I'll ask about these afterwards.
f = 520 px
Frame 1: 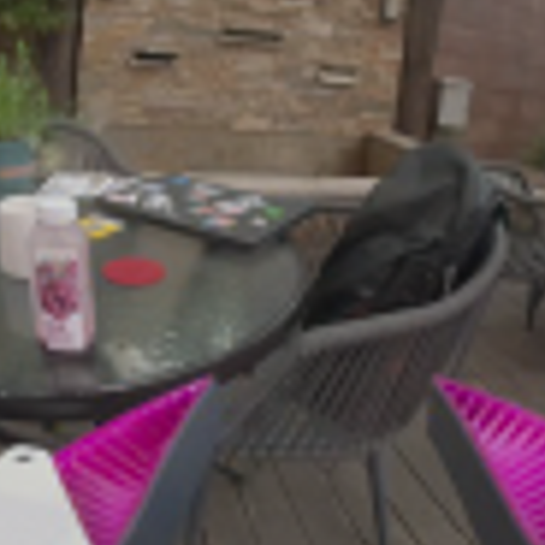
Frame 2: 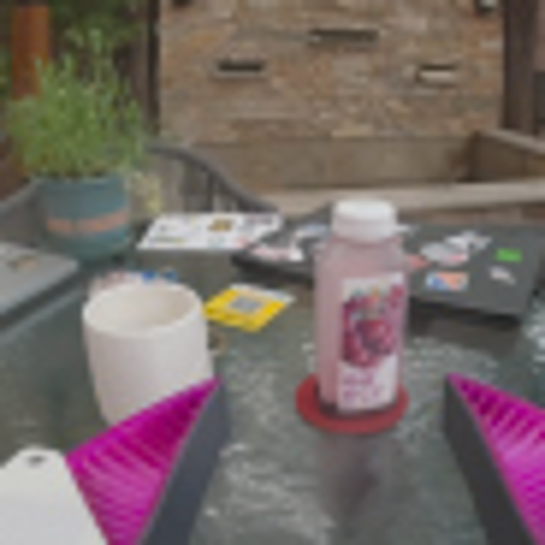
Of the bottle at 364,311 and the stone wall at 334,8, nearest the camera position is the bottle.
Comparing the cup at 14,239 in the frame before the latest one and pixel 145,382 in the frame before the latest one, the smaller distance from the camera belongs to pixel 145,382 in the frame before the latest one.
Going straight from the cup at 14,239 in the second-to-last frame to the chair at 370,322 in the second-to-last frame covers 0.487 m.
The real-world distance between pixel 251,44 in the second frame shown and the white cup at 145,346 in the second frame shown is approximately 3.160 m.
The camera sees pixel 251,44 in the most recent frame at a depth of 3.098 m.
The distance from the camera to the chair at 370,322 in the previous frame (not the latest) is 0.697 m.
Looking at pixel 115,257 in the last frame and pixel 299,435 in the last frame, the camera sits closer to pixel 299,435 in the last frame.
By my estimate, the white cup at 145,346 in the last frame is 0.316 m from the camera.
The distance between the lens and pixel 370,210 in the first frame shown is 0.926 m.
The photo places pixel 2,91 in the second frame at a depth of 2.375 m.
